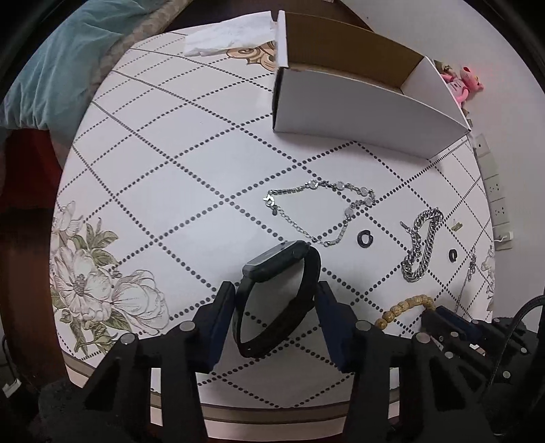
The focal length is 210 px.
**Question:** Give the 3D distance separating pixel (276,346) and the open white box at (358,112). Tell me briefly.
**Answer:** About 17.9cm apart.

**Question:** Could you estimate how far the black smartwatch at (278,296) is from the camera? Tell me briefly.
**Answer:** Estimated at 14.3cm.

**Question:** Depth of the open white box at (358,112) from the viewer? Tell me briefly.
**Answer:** 13.1cm or so.

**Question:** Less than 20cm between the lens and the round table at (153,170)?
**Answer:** Yes

